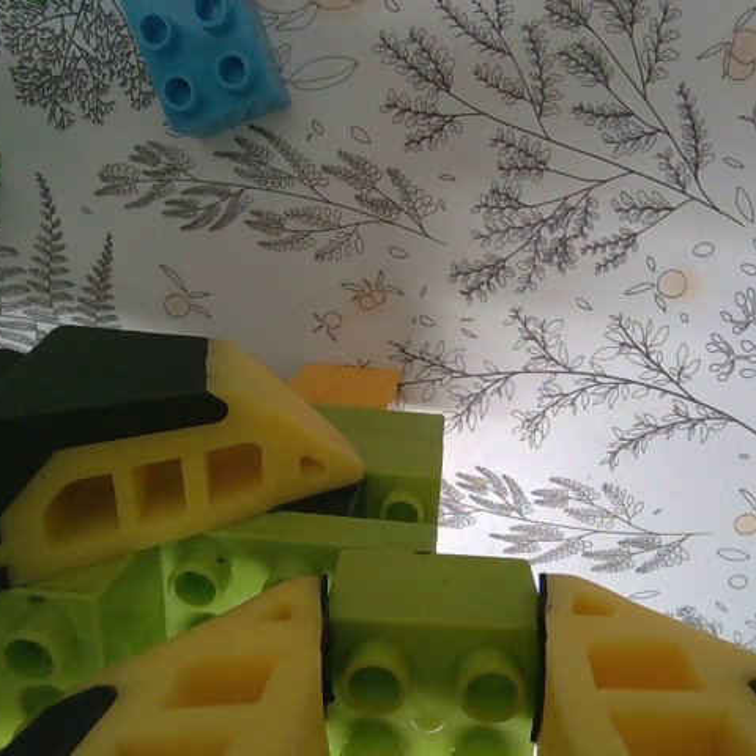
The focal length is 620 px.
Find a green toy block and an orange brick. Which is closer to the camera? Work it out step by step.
Green toy block: at (104, 605), depth ≈ 9.0 cm
Orange brick: at (347, 383), depth ≈ 18.9 cm
Comparison: 9.0 < 18.9
Answer: green toy block
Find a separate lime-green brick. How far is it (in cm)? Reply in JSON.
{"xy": [432, 616], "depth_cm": 8.5}
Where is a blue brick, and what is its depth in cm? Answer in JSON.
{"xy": [205, 54], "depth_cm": 16.4}
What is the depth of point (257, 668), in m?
0.069
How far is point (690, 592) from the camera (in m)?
0.220
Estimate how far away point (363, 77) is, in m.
0.182
